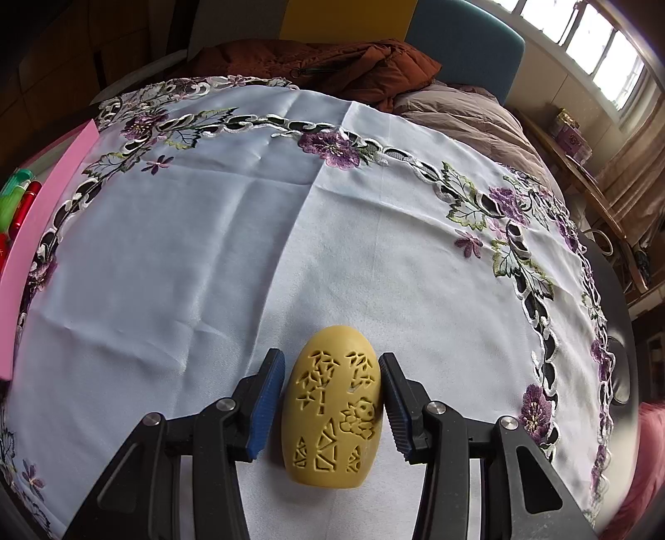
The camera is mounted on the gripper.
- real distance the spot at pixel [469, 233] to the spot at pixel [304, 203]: 13.8 centimeters.
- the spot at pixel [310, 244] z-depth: 15.3 centimeters.
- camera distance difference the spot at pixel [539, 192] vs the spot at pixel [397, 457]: 18.4 centimeters.
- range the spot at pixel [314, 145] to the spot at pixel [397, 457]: 24.0 centimeters.
